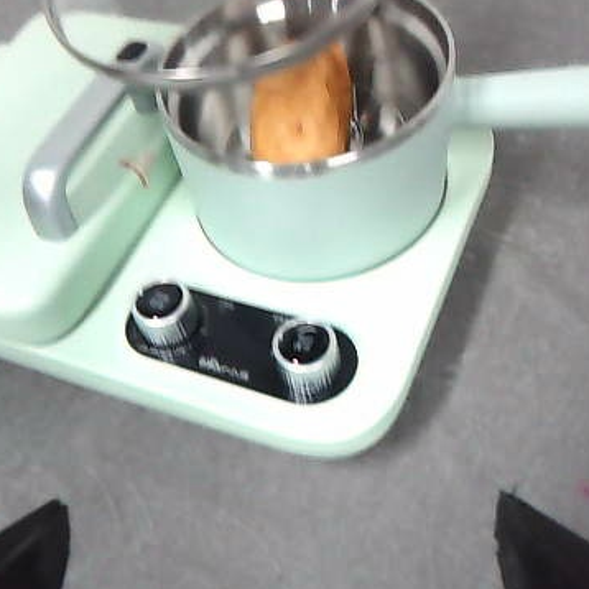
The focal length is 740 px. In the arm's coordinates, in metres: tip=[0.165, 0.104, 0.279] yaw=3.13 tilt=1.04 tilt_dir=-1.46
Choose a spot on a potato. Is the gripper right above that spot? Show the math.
Potato: pixel (300, 107)
Going straight down, the gripper lands: below the image
Gap right in the image ≈ -0.014 m
Gap up in the image ≈ 0.276 m
Image right, in the arm's axes = (cos(yaw), sin(yaw)) = (cos(3.13), sin(3.13)) = (-1.000, 0.012)
Image up, in the arm's axes = (-sin(yaw), cos(yaw)) = (-0.012, -1.000)
Move = gap right * image right + gap up * image up = -0.014 * (-1.000, 0.012) + 0.276 * (-0.012, -1.000) = (0.011, -0.276) m
New position = tip + move = (0.165, 0.104) + (0.011, -0.276) = (0.176, -0.172) m
Length of the move = sqrt(0.011^2 + (-0.276)^2) = 0.276 m
Lined up (within 0.02 m)? 0.276 >= 0.02, so no
